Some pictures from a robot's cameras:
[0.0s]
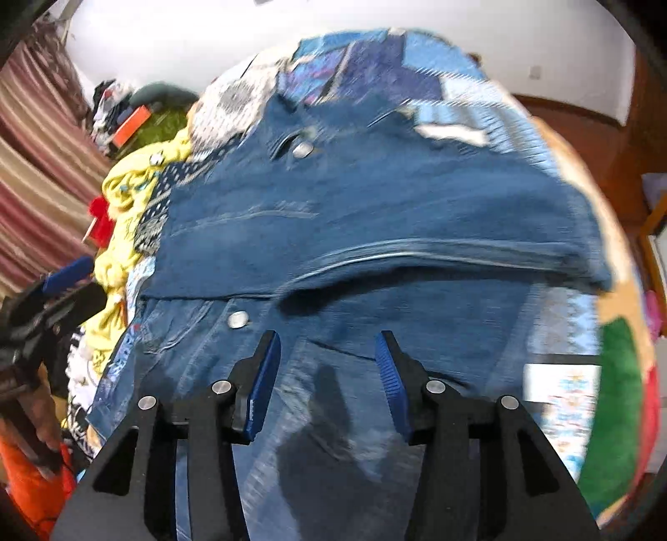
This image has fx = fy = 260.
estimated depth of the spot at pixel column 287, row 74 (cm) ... 48.4
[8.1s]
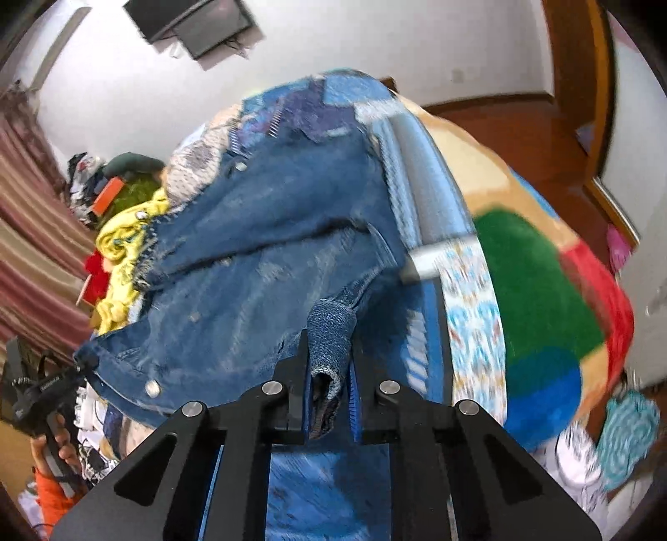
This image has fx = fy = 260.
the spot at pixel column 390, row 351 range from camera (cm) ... 18.1
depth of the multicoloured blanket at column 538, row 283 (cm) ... 15.9
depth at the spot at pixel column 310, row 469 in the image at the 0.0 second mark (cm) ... 11.2
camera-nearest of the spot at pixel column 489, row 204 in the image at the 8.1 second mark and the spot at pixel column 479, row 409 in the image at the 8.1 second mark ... spot at pixel column 479, row 409 in the image at the 8.1 second mark
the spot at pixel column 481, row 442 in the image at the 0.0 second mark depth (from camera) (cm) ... 5.9
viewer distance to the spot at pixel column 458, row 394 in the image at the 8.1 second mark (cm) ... 14.3
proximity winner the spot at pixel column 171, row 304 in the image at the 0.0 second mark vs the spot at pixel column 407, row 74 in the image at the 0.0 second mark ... spot at pixel column 171, row 304 in the image at the 0.0 second mark
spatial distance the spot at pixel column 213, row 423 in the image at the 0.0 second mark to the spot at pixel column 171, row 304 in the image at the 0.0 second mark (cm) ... 25.0
